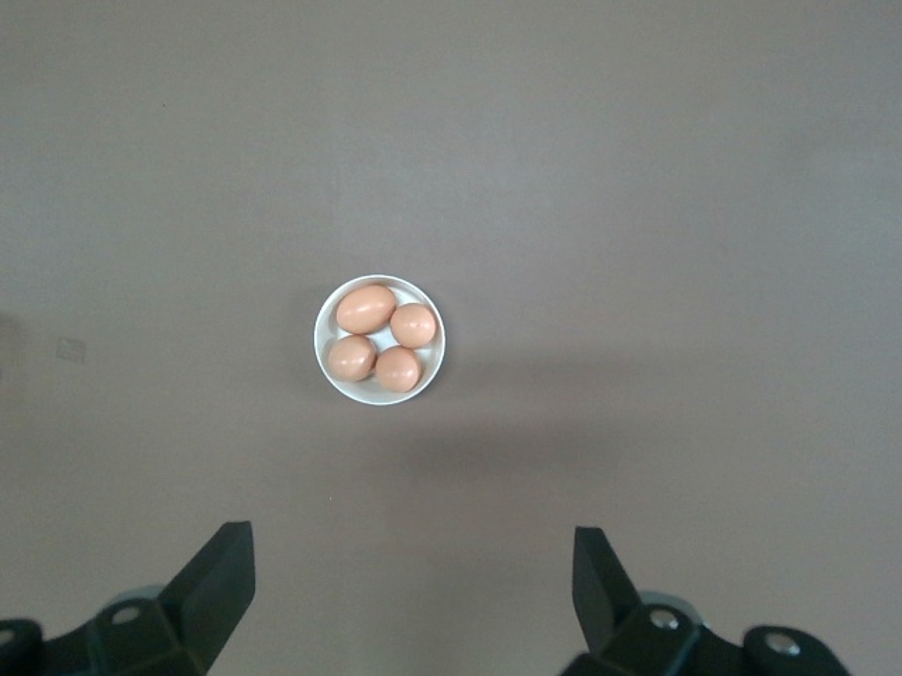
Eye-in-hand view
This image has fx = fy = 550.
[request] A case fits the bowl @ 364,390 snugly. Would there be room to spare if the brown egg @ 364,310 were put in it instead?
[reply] yes
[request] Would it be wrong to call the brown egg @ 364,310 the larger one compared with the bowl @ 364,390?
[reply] yes
